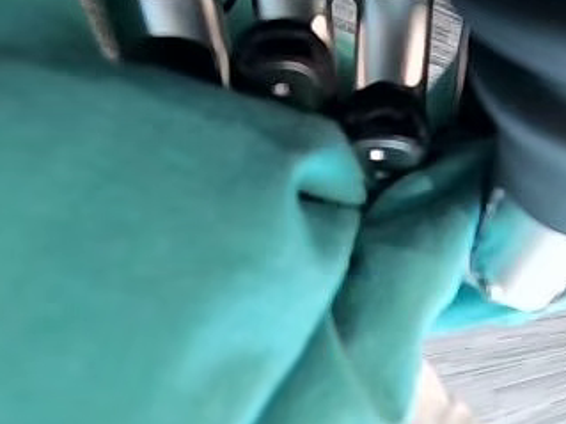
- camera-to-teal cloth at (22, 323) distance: 77 mm
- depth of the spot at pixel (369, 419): 84 mm
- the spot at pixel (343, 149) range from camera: 85 mm
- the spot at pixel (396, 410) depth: 88 mm
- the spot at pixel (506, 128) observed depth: 78 mm
